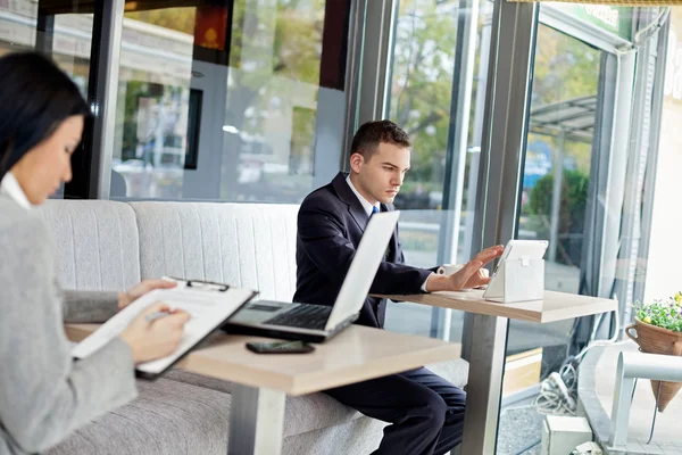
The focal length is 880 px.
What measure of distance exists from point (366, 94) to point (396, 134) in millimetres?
1585

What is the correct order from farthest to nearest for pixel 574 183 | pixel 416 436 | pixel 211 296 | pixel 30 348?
pixel 574 183 > pixel 416 436 > pixel 211 296 > pixel 30 348

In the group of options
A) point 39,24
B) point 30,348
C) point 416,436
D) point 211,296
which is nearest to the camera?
point 30,348

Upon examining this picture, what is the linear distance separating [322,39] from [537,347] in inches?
72.6

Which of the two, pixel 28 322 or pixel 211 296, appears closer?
pixel 28 322

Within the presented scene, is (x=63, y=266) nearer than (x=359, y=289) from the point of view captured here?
No

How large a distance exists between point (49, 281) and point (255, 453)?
65 cm

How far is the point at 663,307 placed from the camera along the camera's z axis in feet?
12.0

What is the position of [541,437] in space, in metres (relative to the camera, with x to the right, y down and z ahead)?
(0.93, 0.98, 4.08)

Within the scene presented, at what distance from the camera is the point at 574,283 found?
4094mm

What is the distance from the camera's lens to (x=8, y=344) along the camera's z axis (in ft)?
3.98

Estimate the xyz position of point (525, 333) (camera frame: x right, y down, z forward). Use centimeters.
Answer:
(87, 50, 414)

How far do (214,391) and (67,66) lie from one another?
143cm

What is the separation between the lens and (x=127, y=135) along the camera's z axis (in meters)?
3.45

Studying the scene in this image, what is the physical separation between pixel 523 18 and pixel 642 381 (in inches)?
66.1

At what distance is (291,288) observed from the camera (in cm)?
368

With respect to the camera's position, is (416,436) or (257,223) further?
(257,223)

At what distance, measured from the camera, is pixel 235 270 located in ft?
11.1

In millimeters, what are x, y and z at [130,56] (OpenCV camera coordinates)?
(-825, -669, 3426)

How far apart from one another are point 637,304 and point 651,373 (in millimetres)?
819

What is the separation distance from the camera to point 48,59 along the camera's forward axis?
139 centimetres

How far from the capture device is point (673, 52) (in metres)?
3.84

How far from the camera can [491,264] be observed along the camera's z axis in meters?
4.00
